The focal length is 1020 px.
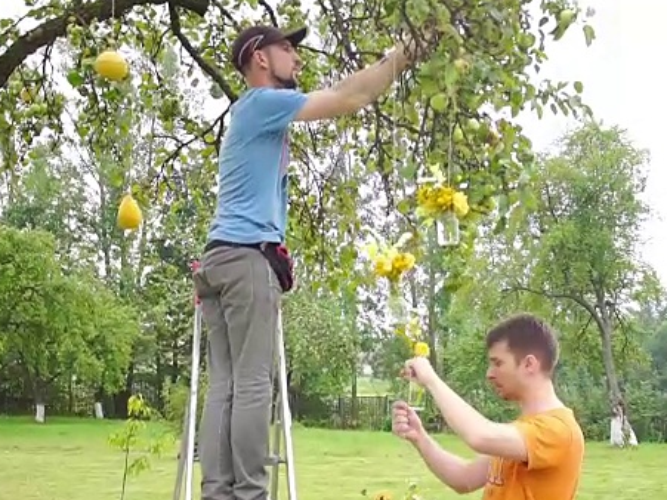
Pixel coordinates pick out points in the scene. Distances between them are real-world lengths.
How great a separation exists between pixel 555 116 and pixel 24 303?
67.7 ft

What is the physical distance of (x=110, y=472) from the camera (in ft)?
45.5

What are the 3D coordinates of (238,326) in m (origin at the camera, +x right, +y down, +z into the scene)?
(-0.26, 0.21, 2.81)

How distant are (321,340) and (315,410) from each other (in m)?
3.40

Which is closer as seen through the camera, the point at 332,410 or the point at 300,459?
the point at 300,459

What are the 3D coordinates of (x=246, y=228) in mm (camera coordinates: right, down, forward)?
(-243, -60, 2878)

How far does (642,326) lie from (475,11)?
23234 millimetres

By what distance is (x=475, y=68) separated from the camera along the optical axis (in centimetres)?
239

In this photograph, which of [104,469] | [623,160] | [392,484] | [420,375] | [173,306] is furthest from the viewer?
[173,306]

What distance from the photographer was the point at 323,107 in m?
2.69

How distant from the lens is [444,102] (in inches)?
91.4

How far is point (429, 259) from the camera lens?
4014 mm

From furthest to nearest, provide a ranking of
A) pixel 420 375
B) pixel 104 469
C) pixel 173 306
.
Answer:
pixel 173 306 > pixel 104 469 > pixel 420 375

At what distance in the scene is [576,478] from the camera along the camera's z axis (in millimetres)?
2343

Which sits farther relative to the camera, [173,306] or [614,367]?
[173,306]

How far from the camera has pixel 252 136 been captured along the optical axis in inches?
114

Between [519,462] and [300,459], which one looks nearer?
[519,462]

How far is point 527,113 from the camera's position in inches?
118

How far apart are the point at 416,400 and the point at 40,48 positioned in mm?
3675

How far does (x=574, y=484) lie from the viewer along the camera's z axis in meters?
2.34

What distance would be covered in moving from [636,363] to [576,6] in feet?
70.1

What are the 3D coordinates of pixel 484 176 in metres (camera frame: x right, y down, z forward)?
(0.41, -0.20, 2.74)

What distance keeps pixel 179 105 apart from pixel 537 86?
13.4 ft
